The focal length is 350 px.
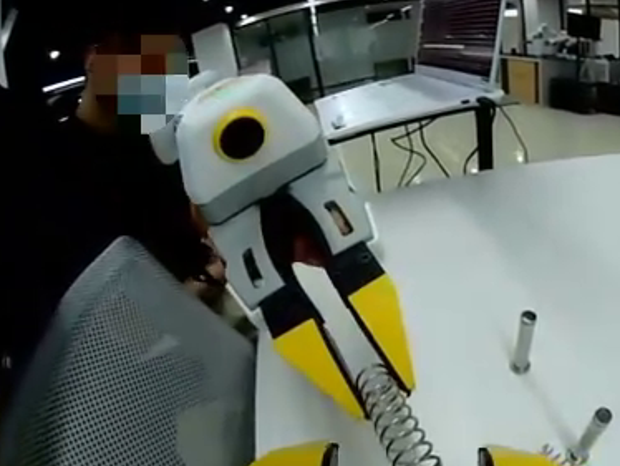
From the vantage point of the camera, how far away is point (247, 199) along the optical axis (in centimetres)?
19.3

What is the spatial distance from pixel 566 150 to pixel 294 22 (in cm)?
465.4

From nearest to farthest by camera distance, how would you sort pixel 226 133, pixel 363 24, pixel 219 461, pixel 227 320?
pixel 226 133 < pixel 219 461 < pixel 227 320 < pixel 363 24

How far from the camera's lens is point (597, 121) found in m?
3.09

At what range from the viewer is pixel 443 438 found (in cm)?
19.7

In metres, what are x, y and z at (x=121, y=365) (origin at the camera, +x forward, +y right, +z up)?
(0.221, -0.145, -0.087)

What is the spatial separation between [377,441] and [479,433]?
0.243 ft

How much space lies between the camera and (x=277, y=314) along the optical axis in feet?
0.50

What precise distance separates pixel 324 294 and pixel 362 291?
0.24m

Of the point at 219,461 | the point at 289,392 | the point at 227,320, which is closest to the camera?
the point at 219,461

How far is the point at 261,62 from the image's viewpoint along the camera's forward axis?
219.69 inches

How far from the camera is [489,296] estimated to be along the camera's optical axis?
30.0 centimetres

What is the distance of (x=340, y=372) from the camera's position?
132 millimetres

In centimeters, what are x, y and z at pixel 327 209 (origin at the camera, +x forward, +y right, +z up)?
(18.4, 0.9, 1.2)

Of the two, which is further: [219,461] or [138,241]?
[138,241]

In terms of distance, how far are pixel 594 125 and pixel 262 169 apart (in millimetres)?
4478

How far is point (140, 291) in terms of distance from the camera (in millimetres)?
270

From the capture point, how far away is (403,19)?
190.24 inches

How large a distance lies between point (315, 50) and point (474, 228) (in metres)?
5.83

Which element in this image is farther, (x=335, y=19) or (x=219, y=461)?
(x=335, y=19)

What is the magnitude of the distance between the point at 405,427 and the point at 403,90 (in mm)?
592

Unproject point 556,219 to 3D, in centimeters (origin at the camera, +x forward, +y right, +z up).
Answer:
(37.7, 31.5, 3.0)

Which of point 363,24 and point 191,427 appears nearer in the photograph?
point 191,427
